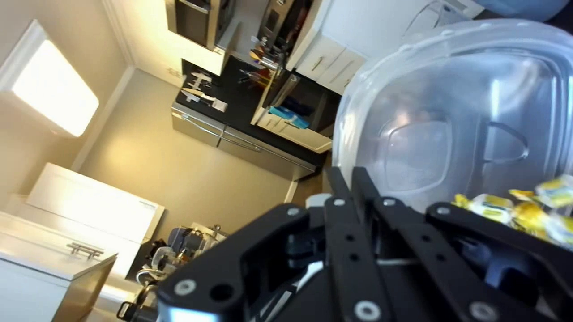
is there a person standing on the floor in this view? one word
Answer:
No
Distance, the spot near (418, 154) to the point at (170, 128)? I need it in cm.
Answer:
Approximately 373 centimetres.
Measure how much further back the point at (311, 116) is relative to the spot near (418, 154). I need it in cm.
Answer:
Something like 248 centimetres.
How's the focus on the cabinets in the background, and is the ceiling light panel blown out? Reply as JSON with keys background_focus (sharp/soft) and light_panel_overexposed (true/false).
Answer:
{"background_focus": "soft", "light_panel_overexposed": true}
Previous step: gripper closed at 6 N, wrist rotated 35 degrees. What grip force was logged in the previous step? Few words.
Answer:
6 N
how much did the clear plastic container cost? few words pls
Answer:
Can't tell from a photo
